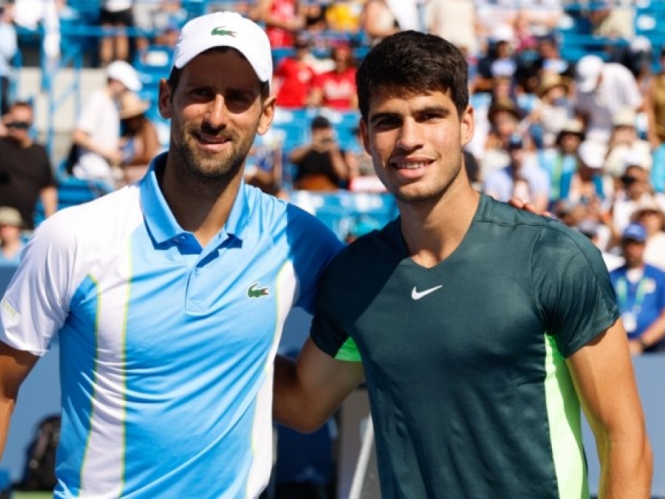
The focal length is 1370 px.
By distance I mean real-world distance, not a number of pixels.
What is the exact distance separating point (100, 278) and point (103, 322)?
11cm

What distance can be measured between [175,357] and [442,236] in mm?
708

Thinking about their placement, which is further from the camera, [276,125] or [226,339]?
[276,125]

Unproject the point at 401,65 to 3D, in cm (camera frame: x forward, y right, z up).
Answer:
(319, 16, 43)

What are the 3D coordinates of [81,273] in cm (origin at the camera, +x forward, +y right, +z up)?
(329, -60, -6)

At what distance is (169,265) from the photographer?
334 cm

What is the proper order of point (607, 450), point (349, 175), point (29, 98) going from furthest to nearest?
point (29, 98), point (349, 175), point (607, 450)

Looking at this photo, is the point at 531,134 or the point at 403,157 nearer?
the point at 403,157

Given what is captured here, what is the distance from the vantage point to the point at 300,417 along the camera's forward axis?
374 centimetres

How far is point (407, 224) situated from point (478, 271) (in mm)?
223

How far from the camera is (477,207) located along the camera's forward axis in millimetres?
3310

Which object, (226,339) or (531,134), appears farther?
(531,134)

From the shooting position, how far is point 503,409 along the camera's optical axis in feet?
10.4

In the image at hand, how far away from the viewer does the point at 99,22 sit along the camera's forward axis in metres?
14.2

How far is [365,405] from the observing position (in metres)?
6.81

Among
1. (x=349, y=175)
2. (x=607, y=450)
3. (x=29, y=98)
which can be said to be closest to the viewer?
(x=607, y=450)

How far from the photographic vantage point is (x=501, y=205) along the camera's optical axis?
334 centimetres

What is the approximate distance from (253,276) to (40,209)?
25.2ft

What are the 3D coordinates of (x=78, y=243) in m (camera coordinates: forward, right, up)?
(3.28, -0.61, 0.02)

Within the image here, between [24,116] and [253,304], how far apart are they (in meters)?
8.00

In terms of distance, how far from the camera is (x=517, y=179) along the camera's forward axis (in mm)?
10818

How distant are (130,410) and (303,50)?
9.90 m

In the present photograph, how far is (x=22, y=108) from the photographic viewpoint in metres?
11.0
